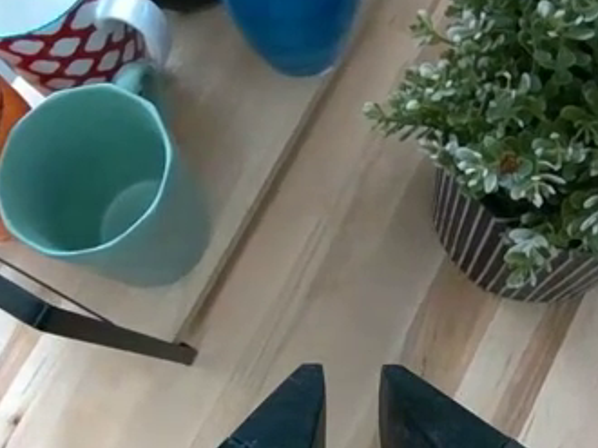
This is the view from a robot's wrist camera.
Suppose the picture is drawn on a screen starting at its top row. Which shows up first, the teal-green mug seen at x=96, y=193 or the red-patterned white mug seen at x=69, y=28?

the red-patterned white mug

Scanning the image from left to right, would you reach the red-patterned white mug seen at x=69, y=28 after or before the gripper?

before

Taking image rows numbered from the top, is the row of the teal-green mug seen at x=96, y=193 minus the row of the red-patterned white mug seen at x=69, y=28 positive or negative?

positive

